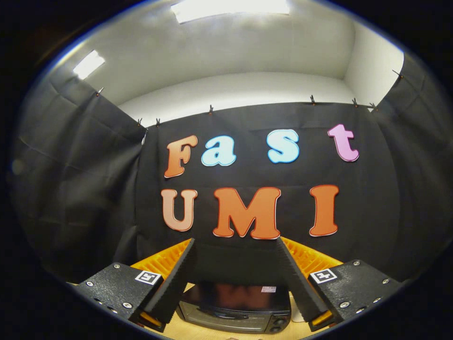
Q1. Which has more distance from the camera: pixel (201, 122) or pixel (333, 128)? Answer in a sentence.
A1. For pixel (333, 128) versus pixel (201, 122), the deeper object is pixel (201, 122).

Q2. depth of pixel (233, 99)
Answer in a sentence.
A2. The image puts pixel (233, 99) at a depth of 1831 millimetres.

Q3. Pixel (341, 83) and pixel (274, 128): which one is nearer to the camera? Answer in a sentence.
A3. For pixel (341, 83) versus pixel (274, 128), closer to the camera is pixel (274, 128).

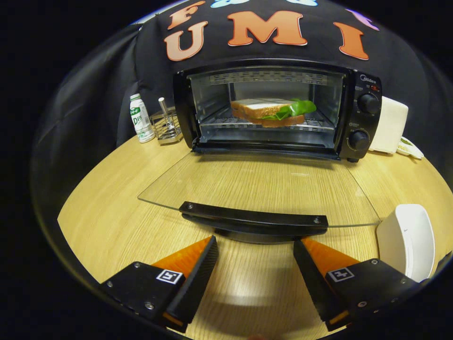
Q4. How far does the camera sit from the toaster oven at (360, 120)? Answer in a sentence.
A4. The image puts the toaster oven at (360, 120) at a depth of 154 millimetres.

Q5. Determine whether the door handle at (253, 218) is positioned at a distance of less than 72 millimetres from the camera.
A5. No.

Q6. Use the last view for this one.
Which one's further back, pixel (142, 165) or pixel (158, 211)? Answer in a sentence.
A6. Of pixel (142, 165) and pixel (158, 211), the one sitting further away is pixel (142, 165).

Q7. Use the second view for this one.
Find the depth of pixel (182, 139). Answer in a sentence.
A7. The distance from the camera to pixel (182, 139) is 403 millimetres.

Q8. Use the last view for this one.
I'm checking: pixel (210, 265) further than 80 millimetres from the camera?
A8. Yes.

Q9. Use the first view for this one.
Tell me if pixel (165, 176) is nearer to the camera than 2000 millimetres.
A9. Yes.

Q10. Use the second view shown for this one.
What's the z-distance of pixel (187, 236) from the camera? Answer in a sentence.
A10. Pixel (187, 236) has a depth from the camera of 174 millimetres.

